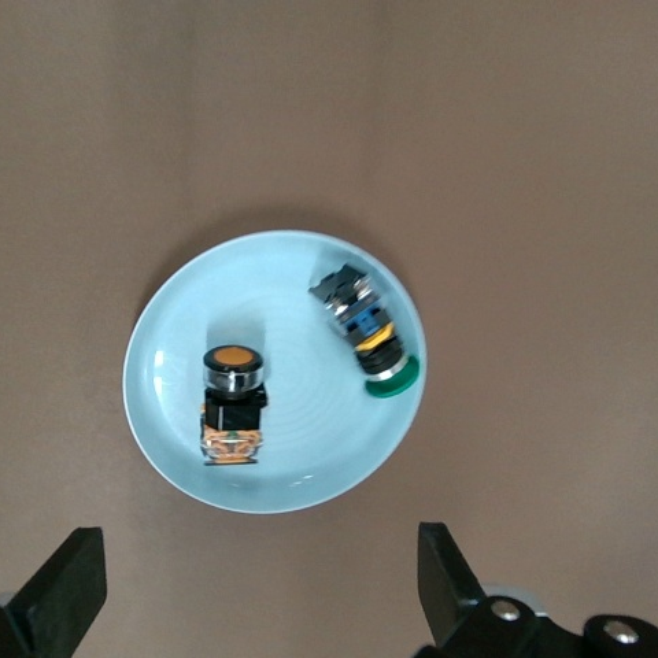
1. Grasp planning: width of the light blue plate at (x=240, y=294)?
18.7 cm
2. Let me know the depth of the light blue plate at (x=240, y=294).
31.5 cm
